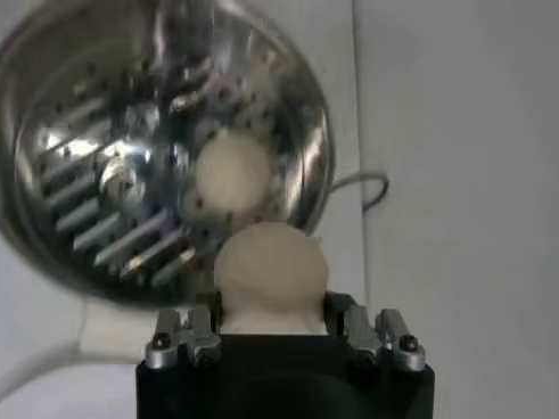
- Guess how far the steamer seen at (47, 137) is from the lens. Use millimetres.
= 340
- How far is the steamer seen at (47, 137) from point (270, 228)? Use millimetres.
= 250
- How distant is point (62, 260) from point (76, 170)? Use millimetres.
= 89
- What is the depth value of point (62, 260)? Use millimetres.
= 331
- Report the depth value at point (183, 372). Use millimetres.
= 138
- Judging from the image, how far is point (440, 223) from point (339, 75)? Use millimetres.
= 300
